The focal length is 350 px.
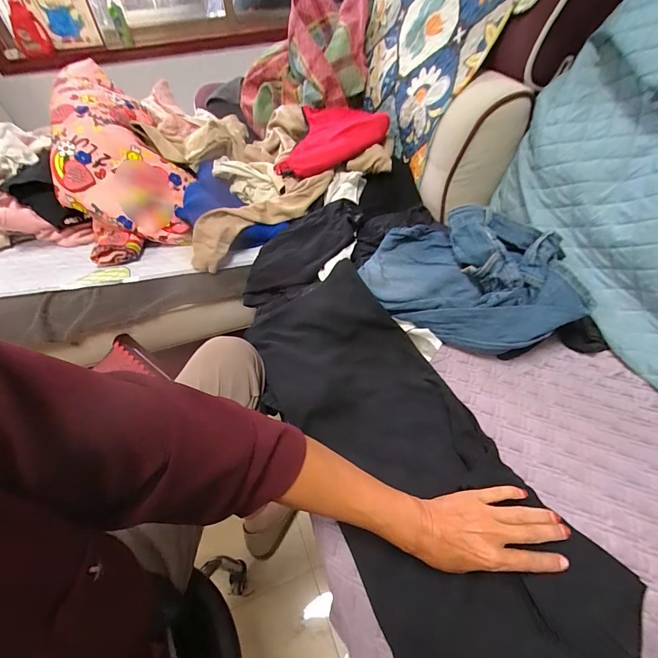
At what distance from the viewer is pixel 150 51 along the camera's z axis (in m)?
2.09

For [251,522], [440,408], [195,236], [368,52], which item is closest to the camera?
[440,408]

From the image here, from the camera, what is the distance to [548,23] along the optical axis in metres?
0.60

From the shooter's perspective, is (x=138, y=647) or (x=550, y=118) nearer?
(x=138, y=647)

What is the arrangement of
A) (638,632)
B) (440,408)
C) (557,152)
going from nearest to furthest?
(638,632), (440,408), (557,152)

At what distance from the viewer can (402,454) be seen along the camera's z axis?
0.51 metres

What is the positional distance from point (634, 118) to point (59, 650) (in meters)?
0.94

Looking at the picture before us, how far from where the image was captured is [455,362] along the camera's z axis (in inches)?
23.74

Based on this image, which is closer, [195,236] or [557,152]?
[557,152]

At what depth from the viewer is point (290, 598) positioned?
738 mm

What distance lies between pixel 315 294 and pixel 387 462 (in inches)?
13.57

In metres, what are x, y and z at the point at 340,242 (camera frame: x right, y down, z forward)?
(0.025, -0.190, 0.757)

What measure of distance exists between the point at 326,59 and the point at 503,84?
2.361 feet

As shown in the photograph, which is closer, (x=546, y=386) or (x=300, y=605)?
(x=546, y=386)

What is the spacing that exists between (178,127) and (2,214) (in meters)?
0.55

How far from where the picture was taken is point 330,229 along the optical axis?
0.78 metres

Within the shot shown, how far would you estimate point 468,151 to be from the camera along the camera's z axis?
736mm

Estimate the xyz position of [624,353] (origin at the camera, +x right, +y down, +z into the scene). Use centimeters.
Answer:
(48.7, 4.0, 56.4)

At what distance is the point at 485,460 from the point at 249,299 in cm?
57.3

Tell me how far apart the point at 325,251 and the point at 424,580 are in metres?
0.60

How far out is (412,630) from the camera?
0.39m

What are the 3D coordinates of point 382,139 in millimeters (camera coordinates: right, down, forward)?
(145, -517, 941)

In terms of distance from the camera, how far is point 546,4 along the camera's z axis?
59.8 cm
